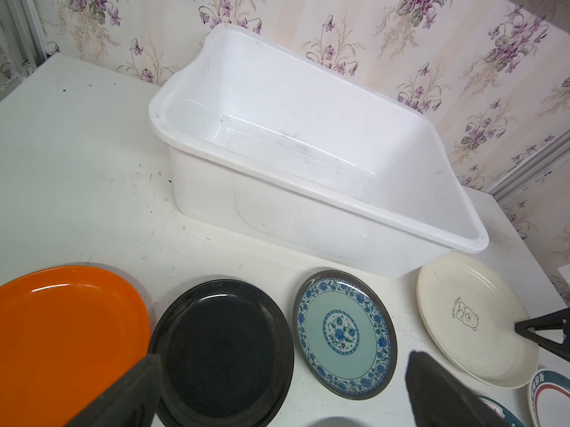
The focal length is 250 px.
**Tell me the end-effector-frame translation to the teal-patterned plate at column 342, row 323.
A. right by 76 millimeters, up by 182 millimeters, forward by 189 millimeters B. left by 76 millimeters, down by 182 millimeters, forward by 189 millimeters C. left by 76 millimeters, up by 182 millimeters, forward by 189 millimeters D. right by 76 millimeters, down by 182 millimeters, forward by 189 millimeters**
D.

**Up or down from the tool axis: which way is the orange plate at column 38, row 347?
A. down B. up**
A.

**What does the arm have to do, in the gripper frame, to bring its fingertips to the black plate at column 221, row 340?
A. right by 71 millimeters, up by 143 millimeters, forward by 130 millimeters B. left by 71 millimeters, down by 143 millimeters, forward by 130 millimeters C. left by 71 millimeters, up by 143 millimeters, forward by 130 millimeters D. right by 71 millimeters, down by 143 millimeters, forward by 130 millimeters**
B.

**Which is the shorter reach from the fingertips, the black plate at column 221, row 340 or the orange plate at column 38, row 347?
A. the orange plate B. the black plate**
B.

